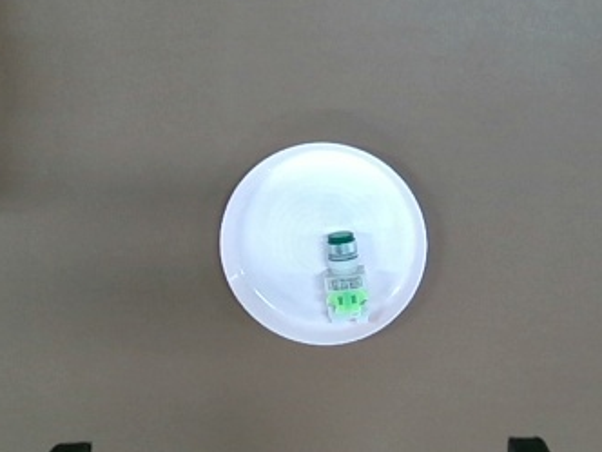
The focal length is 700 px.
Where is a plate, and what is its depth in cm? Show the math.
Pixel: (316, 189)
Opposite edges: (222, 244), (427, 244)
Apparent size = 427 - 222 = 205 px
True size ≈ 18.4 cm
Distance = focal length * true size / apparent size = 700 * 18.4 / 205 = 62.8 cm
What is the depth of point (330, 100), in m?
0.620
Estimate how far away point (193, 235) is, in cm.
64.7
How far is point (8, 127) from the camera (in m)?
0.636
